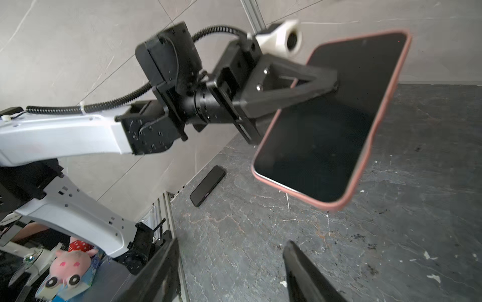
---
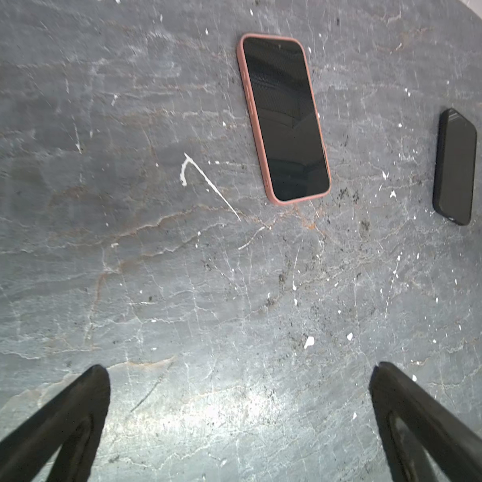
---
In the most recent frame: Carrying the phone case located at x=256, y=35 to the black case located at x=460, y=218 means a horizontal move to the right in the frame.
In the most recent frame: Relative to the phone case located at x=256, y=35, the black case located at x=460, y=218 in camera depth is farther.
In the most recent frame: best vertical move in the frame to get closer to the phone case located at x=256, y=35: up
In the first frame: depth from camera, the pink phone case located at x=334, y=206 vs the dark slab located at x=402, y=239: closer
